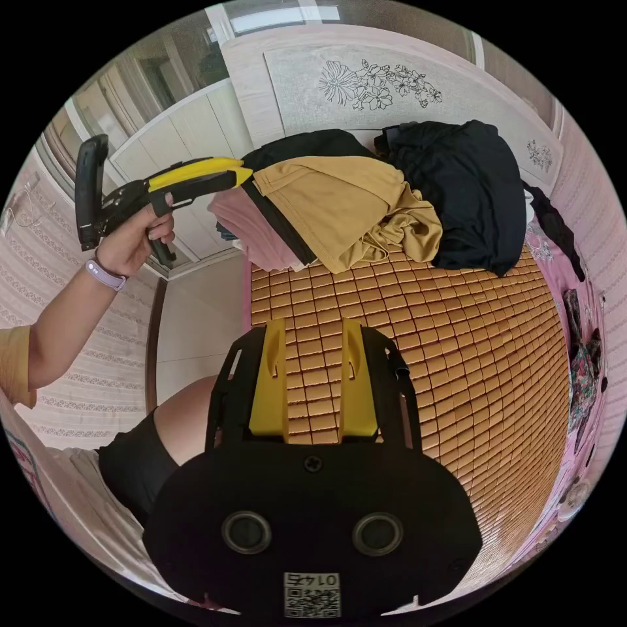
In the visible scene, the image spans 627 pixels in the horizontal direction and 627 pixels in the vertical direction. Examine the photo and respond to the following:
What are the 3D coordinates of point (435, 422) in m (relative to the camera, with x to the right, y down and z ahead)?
(0.187, 0.161, 0.222)

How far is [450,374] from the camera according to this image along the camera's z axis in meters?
0.241

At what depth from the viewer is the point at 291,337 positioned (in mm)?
293

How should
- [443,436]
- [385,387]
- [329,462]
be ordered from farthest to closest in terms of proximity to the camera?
[443,436]
[385,387]
[329,462]

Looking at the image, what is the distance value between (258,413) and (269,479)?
0.028 meters

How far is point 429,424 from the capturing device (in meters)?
0.222

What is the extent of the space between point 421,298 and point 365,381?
0.899ft

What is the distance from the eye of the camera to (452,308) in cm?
27.5

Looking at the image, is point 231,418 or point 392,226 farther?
point 392,226

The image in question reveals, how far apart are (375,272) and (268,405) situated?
300 millimetres

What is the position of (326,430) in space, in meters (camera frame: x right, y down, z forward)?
(0.017, 0.163, 0.240)

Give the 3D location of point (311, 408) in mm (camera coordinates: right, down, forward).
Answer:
(-5, 133, 254)

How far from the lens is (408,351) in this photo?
0.862 feet

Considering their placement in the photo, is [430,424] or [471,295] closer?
[430,424]

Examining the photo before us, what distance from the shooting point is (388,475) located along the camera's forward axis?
3.9cm

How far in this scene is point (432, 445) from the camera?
8.27 inches

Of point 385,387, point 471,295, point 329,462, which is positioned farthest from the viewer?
point 471,295

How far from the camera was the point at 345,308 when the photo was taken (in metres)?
0.296

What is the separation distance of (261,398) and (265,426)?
0.041 ft

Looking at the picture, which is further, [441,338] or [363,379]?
[441,338]

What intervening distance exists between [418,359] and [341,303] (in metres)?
0.153

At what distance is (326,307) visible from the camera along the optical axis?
300mm
